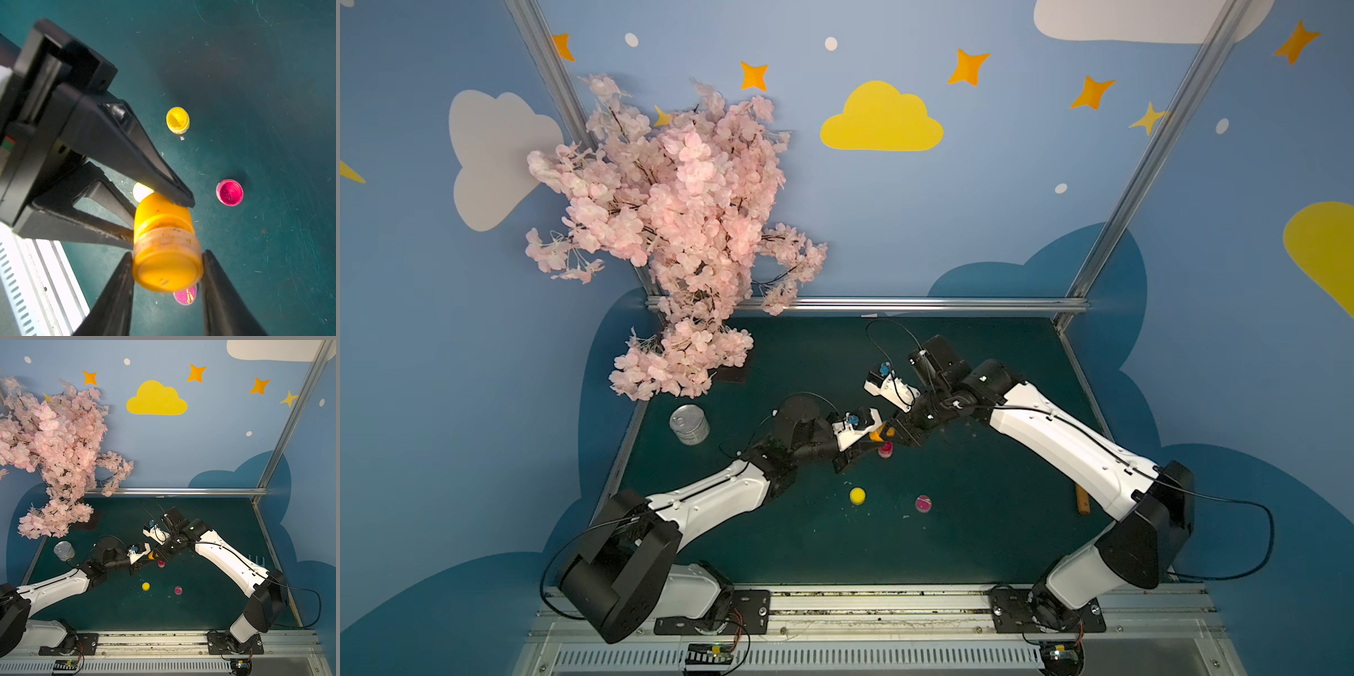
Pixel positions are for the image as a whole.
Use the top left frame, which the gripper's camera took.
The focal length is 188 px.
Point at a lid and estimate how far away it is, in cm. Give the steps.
Location: (168, 273)
Endpoints: (133, 259), (201, 259)
Size in the image = 201 − 133 = 68 px
Actual size ≈ 3.2 cm
Distance from the camera = focal length × actual size / size in the image = 188 × 3.2 / 68 = 8.8 cm
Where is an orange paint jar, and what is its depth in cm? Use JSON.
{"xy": [162, 212], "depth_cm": 10.8}
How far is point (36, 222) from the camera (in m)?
0.099
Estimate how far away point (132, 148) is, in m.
0.094
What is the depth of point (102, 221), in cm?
11.4
